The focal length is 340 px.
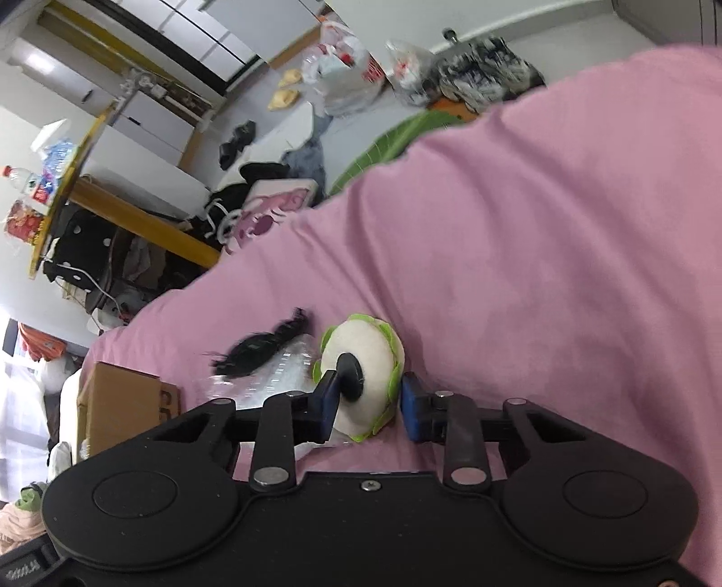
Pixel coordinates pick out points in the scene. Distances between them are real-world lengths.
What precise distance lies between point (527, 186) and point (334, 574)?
0.531 ft

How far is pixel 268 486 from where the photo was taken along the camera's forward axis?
53mm

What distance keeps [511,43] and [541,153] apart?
107.1 centimetres

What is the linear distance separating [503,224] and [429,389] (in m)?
0.086

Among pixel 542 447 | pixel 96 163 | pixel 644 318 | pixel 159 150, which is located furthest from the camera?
pixel 159 150

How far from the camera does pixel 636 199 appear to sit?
11.2 centimetres

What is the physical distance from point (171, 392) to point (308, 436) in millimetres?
272

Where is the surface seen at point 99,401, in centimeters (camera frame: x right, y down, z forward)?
(-24.1, 9.2, 21.6)

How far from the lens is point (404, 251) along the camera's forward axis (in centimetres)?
18.6

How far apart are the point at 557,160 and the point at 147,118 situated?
9.054 ft

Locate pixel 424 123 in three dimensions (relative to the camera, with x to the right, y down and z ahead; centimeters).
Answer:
(15.5, -50.6, 87.2)

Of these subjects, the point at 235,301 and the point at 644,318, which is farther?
the point at 235,301

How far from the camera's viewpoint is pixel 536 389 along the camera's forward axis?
122 mm

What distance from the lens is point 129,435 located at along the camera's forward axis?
22.4cm

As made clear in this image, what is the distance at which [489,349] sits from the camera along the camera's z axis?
0.460ft

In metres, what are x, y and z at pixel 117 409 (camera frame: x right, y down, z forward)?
(-0.228, 0.100, 0.227)

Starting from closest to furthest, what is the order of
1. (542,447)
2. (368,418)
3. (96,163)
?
(542,447) < (368,418) < (96,163)

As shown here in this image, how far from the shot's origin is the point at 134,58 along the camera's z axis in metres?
1.721

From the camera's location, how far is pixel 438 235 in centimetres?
17.5

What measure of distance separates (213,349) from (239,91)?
8.744 ft

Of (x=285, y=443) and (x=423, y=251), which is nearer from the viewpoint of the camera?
(x=285, y=443)

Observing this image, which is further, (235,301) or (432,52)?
(432,52)

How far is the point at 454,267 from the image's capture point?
16.4 cm
